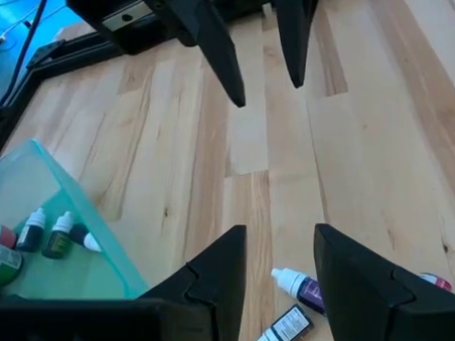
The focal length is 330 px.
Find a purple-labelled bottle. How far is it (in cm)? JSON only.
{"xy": [296, 283], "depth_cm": 22.1}
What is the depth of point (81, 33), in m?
0.604
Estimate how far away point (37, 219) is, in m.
0.340
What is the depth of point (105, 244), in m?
0.246
